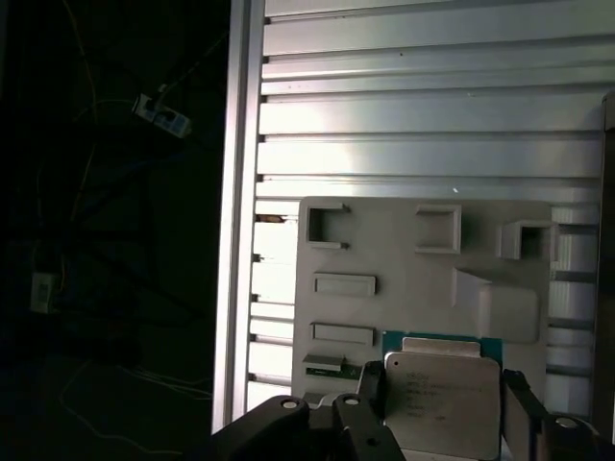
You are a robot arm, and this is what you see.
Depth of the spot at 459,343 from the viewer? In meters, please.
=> Approximately 0.163 m.
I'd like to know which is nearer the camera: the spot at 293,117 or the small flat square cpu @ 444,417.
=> Should be the small flat square cpu @ 444,417.
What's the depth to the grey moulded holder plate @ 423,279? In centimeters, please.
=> I'd estimate 33.3 cm.
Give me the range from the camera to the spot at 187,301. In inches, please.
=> That's 49.2 in.
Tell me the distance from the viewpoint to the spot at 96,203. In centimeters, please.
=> Somewhere near 133.5 cm.
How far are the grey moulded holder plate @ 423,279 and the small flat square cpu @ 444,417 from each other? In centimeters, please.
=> approx 19.2 cm
